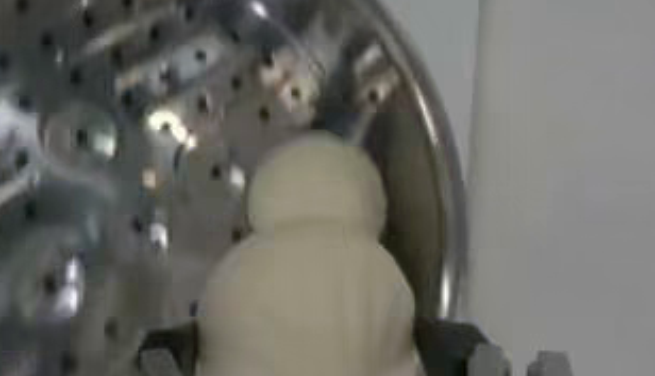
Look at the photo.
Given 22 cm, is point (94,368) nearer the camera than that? nope
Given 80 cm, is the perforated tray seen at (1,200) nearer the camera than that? yep
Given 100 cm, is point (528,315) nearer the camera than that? yep
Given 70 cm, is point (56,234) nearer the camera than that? yep
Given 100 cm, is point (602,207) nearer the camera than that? yep
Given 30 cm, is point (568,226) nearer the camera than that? nope
